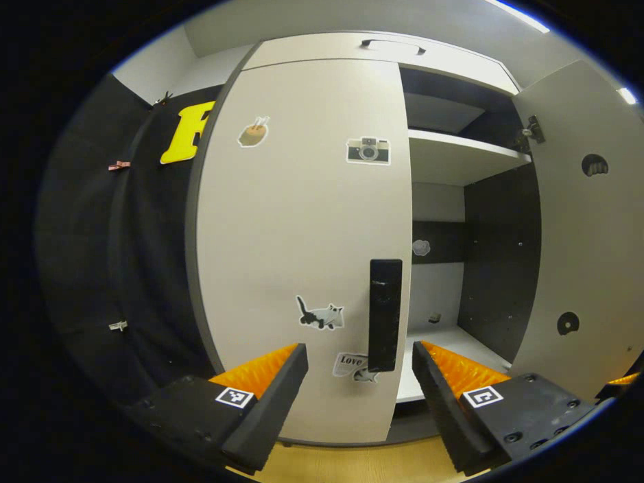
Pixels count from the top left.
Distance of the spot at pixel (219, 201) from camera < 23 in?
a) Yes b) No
a)
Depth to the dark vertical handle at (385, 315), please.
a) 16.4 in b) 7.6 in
b)
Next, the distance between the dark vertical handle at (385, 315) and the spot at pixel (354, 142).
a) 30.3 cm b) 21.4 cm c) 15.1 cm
b)
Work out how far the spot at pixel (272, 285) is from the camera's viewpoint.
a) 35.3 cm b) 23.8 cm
b)
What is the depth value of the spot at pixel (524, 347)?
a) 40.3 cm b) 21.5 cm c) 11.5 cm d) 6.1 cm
b)
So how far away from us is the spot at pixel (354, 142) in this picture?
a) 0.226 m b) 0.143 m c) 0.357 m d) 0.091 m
a)
